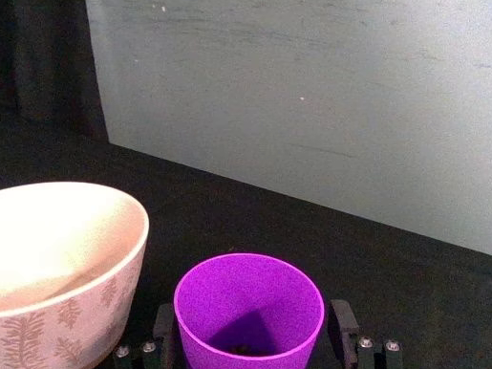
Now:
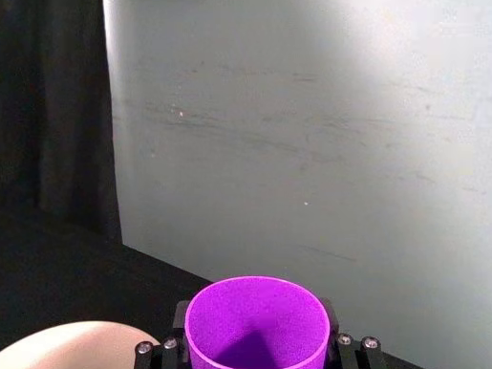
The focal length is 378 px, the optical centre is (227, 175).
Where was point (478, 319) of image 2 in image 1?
[479, 206]
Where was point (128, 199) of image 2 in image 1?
[115, 112]
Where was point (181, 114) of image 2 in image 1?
[163, 9]
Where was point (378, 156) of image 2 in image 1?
[381, 36]
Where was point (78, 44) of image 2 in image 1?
out of view
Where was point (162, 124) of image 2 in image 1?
[144, 24]
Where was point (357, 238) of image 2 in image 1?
[357, 131]
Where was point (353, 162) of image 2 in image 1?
[353, 45]
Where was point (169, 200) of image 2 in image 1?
[158, 108]
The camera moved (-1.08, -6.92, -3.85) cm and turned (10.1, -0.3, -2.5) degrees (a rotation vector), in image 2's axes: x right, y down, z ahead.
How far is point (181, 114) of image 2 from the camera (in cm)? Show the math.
In image 1: (163, 9)
Lens distortion: small
Corrected for the turn = (163, 9) rotated by (-10.1, 0.3, 2.5) degrees = (174, 81)
Disparity in y = 81 - 114 = -33 px
Pixels from centre = 81 - 175 = -94 px
Depth = (focal length * move down - pixels from centre * move ahead) / disparity = (378 * (-6.92) - (-94) * (-3.85)) / (-33) = (-2615.76 - 361.9) / (-33) = -2977.66 / (-33) = 90.2 cm
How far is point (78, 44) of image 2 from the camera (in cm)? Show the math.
In image 1: out of view, so can't triangulate
Depth ≈ 87.7 cm
